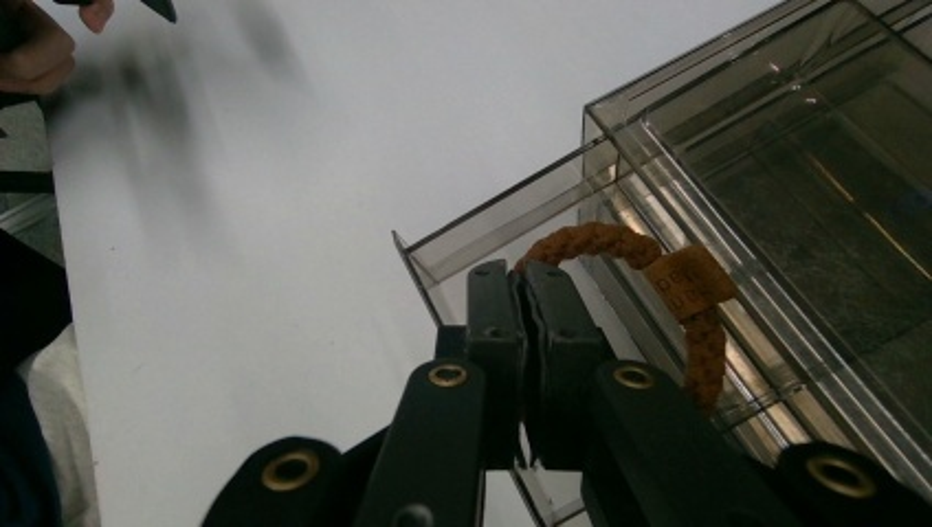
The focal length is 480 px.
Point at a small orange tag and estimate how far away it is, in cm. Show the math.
Location: (691, 279)
Endpoints: (664, 299), (717, 263)
Size in the image = sqrt((717 - 664)^2 + (299 - 263)^2) = 64 px
Actual size: about 1.2 cm
Depth = focal length * actual size / size in the image = 480 * 1.2 / 64 = 9.0 cm
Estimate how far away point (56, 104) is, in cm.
33.5
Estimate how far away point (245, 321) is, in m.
0.241
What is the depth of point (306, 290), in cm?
24.0
